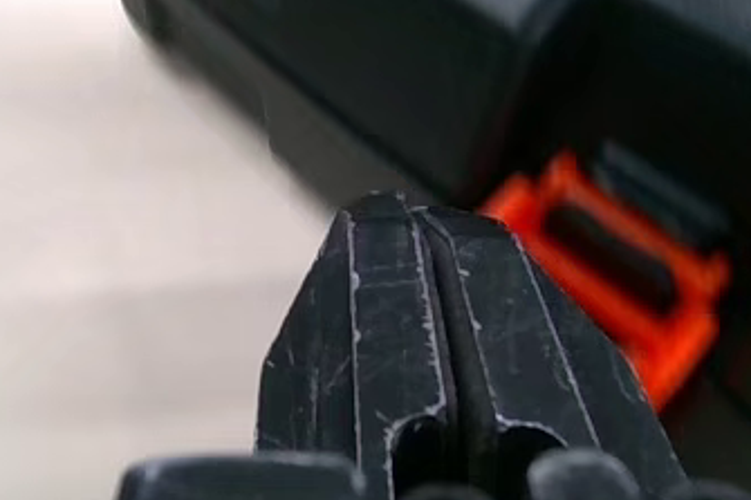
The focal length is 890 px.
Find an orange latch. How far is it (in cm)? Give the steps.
Pixel: (646, 285)
Edges: (546, 170), (705, 350)
Apparent size = √((705 − 546)² + (350 − 170)²) = 240 px
True size ≈ 2.9 cm
Distance = focal length × true size / apparent size = 890 × 2.9 / 240 = 10.8 cm
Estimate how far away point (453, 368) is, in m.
0.071
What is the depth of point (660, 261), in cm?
10.3
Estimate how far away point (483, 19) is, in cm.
10.4
